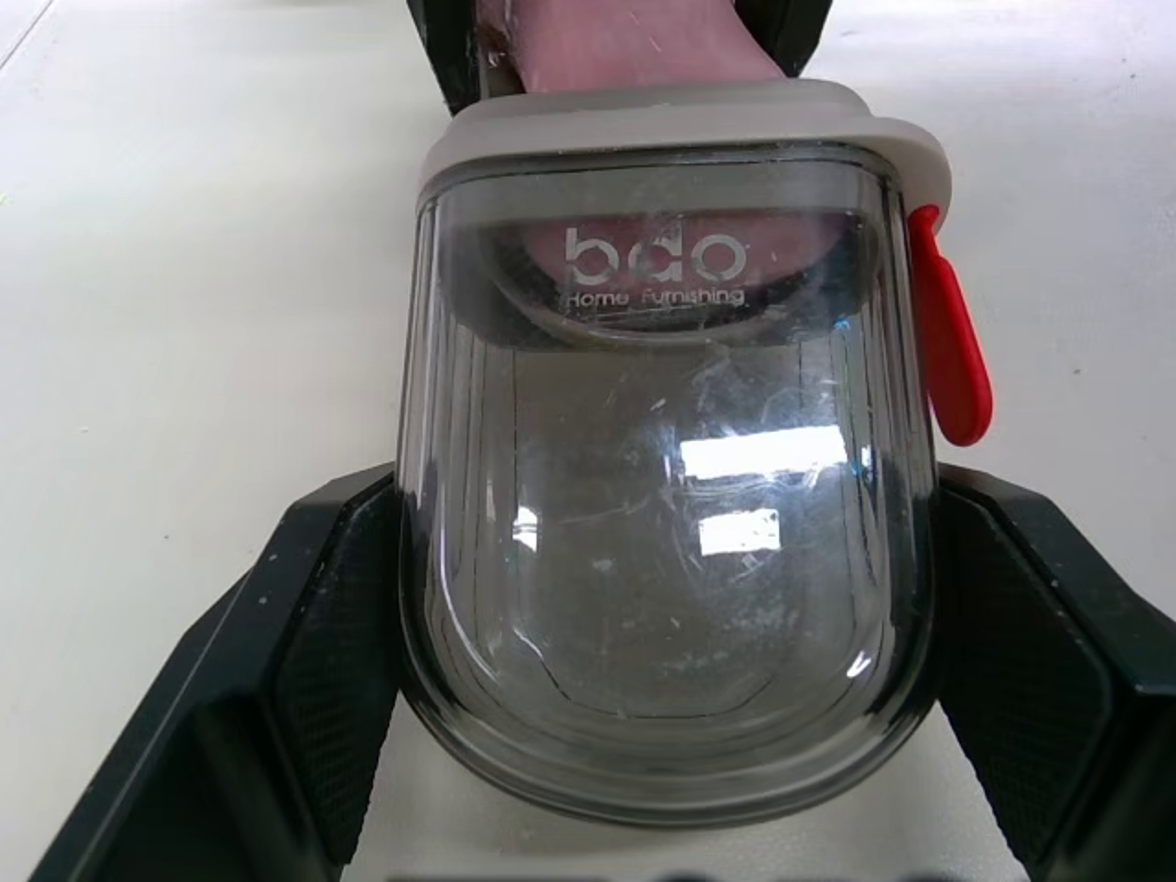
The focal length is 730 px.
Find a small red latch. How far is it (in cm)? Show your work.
Location: (952, 362)
Edges: (915, 210), (973, 444)
Size in pixels = √((973 − 915)² + (444 − 210)²) = 241 px
Real size ≈ 3.5 cm
Distance = focal length × real size ÷ size in pixels = 730 × 3.5 ÷ 241 = 10.6 cm
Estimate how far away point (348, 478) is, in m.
0.09
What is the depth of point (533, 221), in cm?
9.1
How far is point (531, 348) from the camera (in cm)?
8.9
